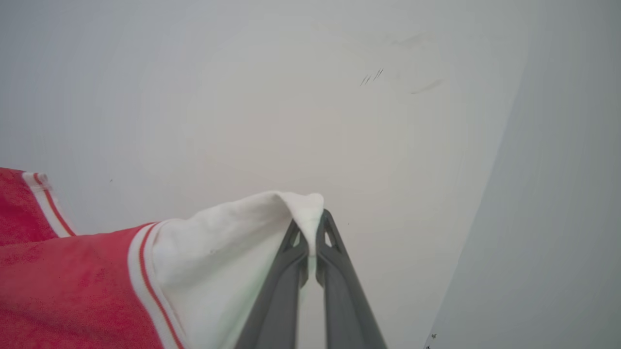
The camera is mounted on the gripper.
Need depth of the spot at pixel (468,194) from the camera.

approx. 40.4cm

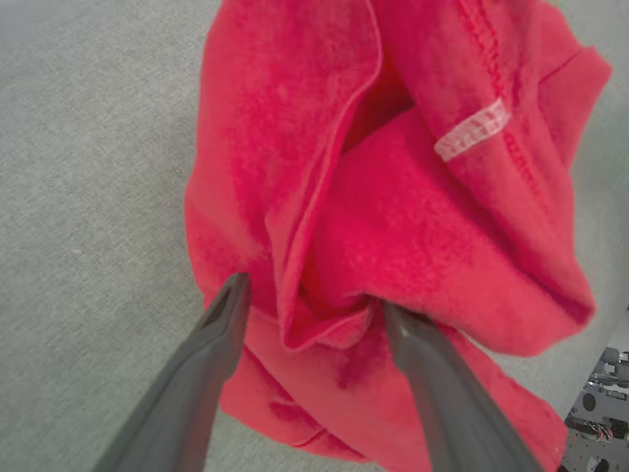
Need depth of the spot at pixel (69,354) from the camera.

approx. 15.6cm

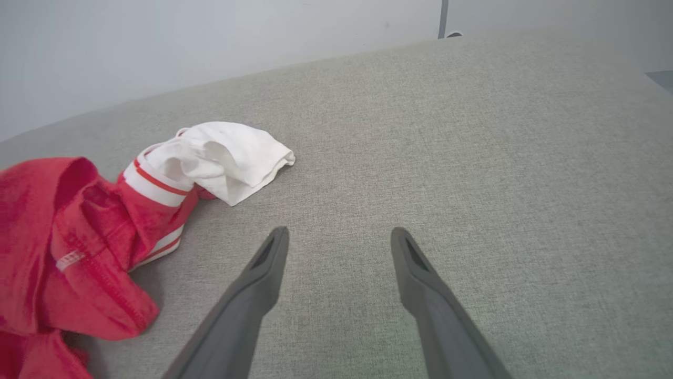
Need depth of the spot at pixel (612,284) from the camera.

approx. 15.3cm

